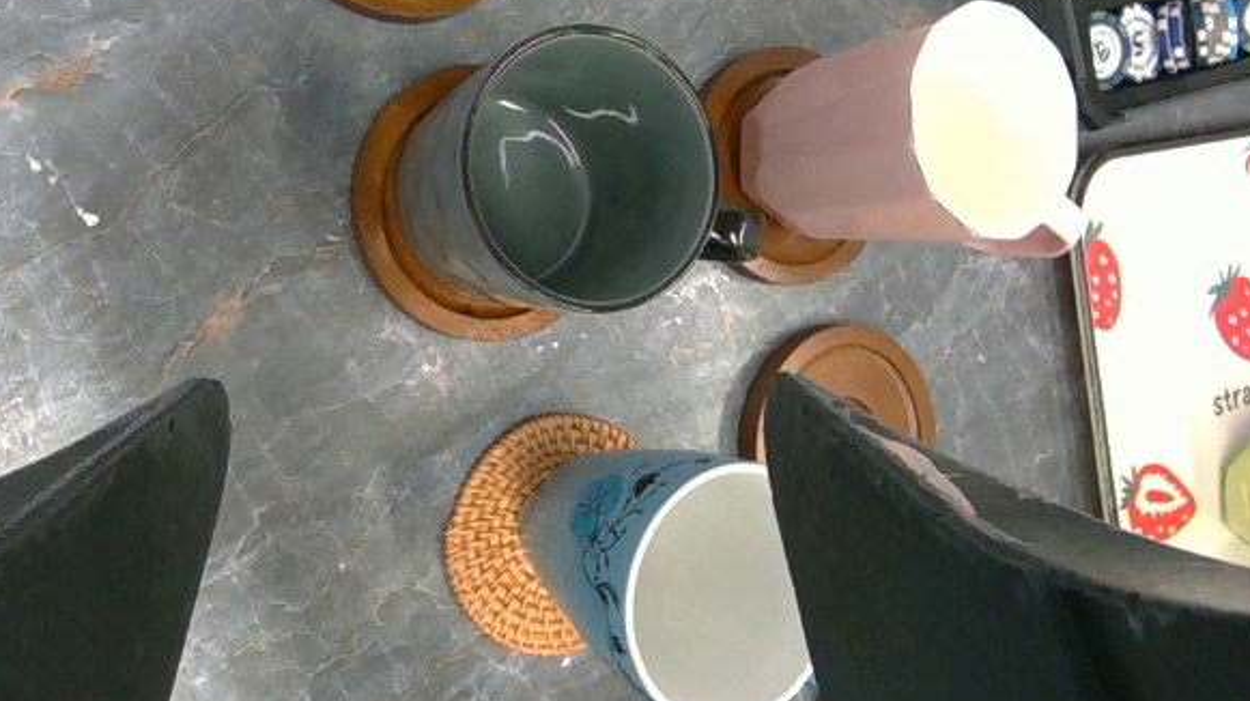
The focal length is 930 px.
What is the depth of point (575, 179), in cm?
37.5
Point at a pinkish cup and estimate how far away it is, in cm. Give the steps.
Location: (908, 138)
Endpoints: (912, 31), (912, 239)
Size in pixels = 239 − 31 = 208 px
True size ≈ 7.3 cm
Depth = focal length × true size / size in pixels = 930 × 7.3 / 208 = 32.6 cm
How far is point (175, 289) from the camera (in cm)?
33.2
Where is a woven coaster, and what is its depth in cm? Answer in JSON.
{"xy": [504, 598], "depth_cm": 37.2}
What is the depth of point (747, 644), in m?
0.308
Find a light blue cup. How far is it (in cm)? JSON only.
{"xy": [650, 530], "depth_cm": 27.6}
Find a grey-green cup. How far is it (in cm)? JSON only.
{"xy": [560, 211], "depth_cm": 37.3}
